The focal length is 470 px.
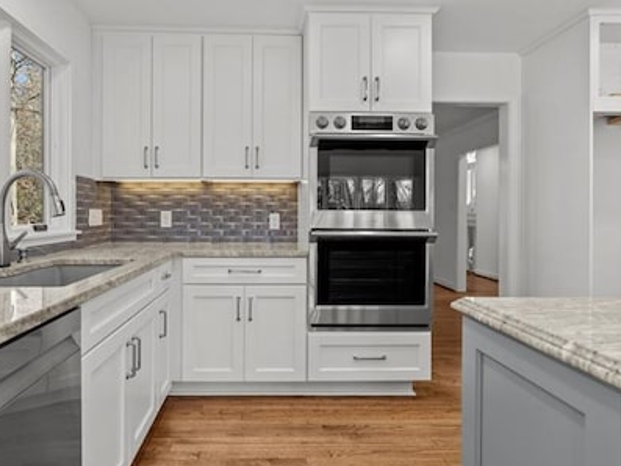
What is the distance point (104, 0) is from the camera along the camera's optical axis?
264 cm

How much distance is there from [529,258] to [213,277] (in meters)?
2.42

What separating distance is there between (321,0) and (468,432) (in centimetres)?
246

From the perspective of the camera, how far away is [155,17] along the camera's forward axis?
2.88 m

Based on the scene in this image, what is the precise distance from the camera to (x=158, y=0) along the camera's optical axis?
2.66m

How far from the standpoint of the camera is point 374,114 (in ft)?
9.37

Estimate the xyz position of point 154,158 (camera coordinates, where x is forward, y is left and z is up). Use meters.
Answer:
(3.05, 1.07, 0.50)

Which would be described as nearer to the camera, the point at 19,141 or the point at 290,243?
the point at 19,141

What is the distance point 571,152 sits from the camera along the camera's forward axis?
3.25 meters

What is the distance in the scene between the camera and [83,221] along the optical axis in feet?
9.41

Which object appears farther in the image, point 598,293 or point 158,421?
point 598,293

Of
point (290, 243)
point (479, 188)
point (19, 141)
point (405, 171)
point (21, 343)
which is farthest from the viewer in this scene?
point (479, 188)

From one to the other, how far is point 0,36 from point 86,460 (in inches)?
73.0

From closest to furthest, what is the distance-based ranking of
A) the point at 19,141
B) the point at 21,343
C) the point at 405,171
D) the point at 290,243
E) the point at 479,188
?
the point at 21,343
the point at 19,141
the point at 405,171
the point at 290,243
the point at 479,188

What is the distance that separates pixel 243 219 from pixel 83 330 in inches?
82.7

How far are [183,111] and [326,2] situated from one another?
3.73 ft

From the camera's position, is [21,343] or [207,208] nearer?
[21,343]

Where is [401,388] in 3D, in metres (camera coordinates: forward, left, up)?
(2.96, -0.54, -0.95)

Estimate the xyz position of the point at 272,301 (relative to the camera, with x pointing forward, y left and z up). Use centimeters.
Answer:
(279, 24, -40)

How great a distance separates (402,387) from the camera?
2.97m

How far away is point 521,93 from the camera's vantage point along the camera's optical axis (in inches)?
149

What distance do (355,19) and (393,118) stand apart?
0.66 metres

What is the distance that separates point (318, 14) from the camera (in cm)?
285
